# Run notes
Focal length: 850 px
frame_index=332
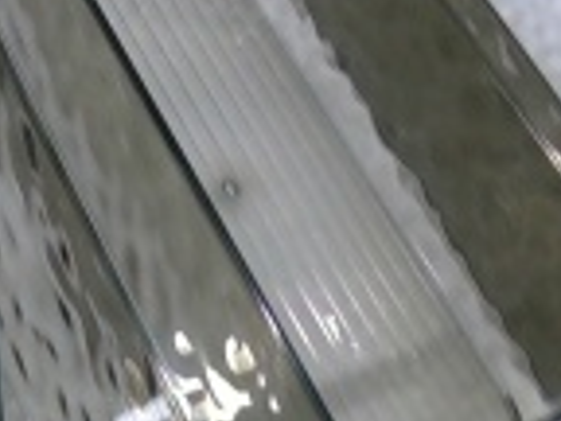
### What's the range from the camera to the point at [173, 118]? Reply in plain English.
Around 334 mm.

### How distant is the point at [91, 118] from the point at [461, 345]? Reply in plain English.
About 178 mm, straight-line.

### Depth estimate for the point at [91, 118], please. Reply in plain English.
241 mm from the camera.

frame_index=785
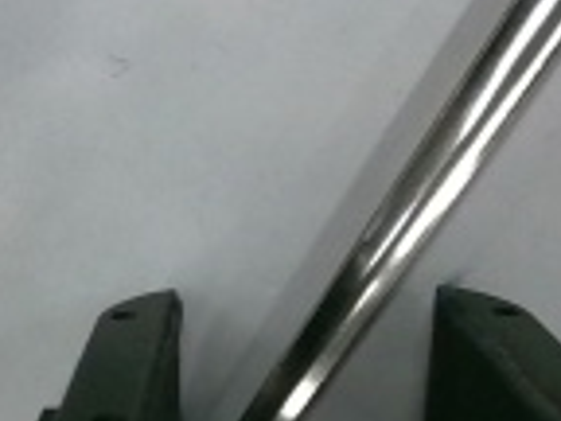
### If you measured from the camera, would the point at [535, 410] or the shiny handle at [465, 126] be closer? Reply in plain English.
That would be the point at [535, 410].

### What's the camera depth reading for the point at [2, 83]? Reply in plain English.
107 mm, roughly.

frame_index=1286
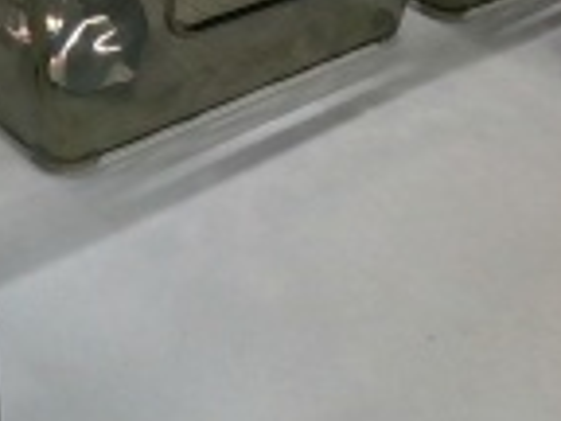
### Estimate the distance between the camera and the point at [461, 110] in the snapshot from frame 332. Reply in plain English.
The point at [461, 110] in the snapshot from frame 332 sits about 342 mm away.

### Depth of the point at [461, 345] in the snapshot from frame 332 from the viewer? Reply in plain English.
I'd say 339 mm.

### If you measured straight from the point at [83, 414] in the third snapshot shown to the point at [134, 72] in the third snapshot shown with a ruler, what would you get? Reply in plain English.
Around 93 mm, point to point.

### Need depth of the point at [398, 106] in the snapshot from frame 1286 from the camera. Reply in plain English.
That's 278 mm.

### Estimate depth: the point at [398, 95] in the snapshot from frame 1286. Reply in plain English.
Approximately 283 mm.

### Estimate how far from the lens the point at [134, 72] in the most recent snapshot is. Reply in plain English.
Roughly 220 mm from the viewpoint.

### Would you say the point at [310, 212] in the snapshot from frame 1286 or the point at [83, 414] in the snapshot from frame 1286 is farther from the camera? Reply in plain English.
Looks like the point at [310, 212] in the snapshot from frame 1286.

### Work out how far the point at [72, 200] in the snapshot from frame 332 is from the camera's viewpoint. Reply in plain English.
Approximately 194 mm.

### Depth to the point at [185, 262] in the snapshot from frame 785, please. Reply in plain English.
The camera is 108 mm from the point at [185, 262] in the snapshot from frame 785.

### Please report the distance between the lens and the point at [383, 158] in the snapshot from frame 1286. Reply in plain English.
Its depth is about 255 mm.

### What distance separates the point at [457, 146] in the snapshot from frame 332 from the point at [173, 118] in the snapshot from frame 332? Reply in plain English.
The distance is about 113 mm.

